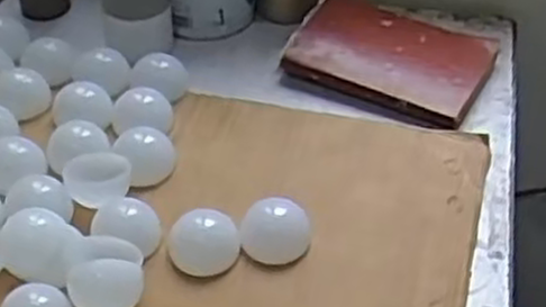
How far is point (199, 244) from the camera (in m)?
0.78
